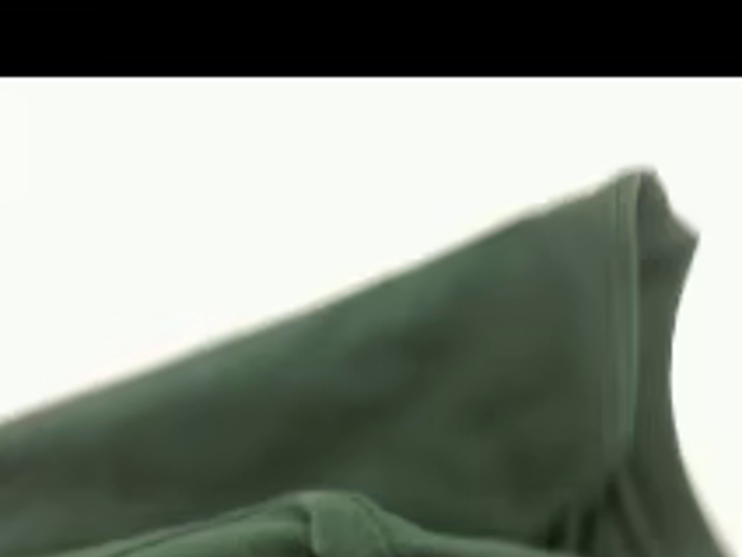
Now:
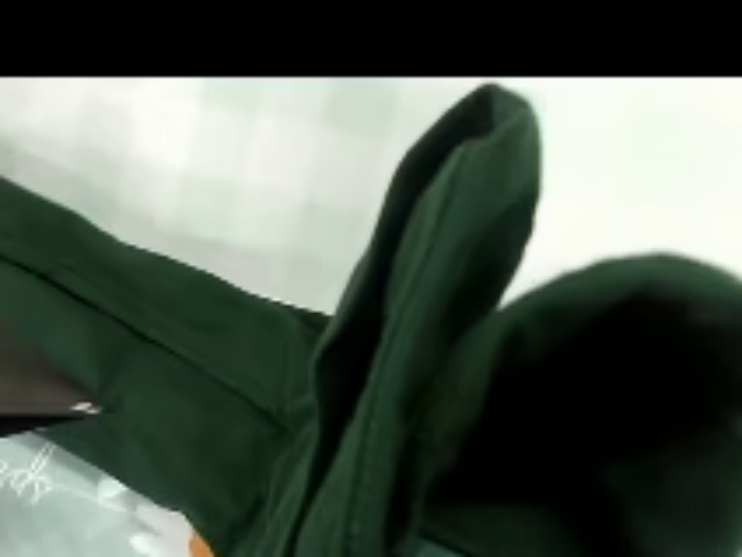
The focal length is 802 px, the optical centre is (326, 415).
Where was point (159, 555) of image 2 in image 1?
out of view
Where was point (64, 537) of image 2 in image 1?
out of view
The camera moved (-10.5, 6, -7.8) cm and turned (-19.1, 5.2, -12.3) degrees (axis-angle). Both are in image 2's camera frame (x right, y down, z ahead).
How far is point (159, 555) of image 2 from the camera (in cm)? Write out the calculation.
In image 1: out of view, so can't triangulate
Depth by eye ≈ 50.5 cm
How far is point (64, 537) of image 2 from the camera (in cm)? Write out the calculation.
In image 1: out of view, so can't triangulate
Depth by eye ≈ 53.0 cm
